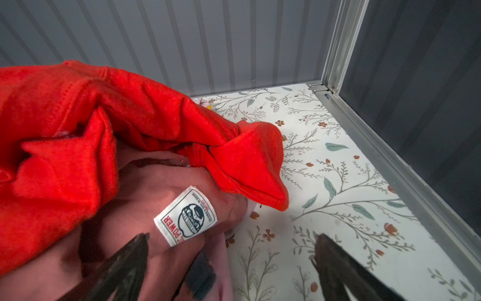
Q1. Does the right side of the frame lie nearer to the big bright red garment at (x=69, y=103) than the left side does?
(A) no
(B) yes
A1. (A)

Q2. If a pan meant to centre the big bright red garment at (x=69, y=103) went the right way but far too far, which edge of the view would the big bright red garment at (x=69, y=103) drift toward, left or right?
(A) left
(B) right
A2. (B)

